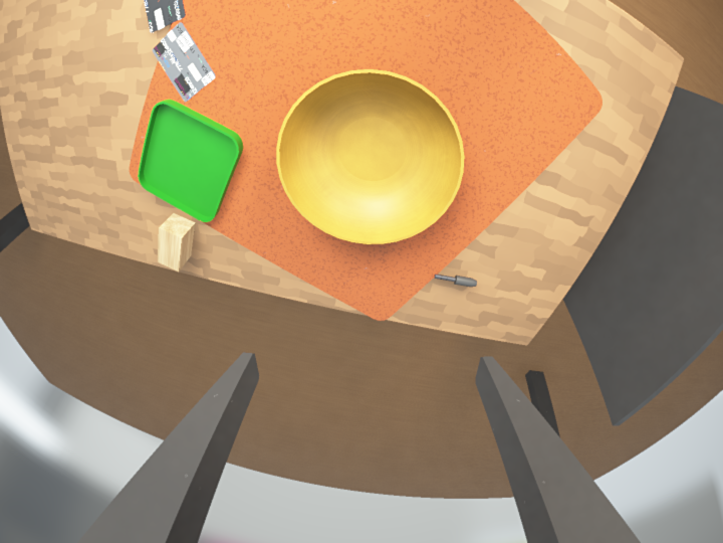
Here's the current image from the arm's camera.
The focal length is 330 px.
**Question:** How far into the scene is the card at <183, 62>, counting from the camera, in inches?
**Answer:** The depth of the card at <183, 62> is 11.4 in.

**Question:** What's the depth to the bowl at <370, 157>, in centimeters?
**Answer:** Looking through the camera, the bowl at <370, 157> is about 34.9 cm away.

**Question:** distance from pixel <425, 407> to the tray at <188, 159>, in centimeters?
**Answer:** distance from pixel <425, 407> to the tray at <188, 159> is roughly 215.2 cm

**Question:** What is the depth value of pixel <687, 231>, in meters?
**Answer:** From the lens, pixel <687, 231> is about 0.343 m away.

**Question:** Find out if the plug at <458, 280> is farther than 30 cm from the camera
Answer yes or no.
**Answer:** yes

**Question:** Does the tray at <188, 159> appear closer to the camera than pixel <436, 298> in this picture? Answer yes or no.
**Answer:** yes

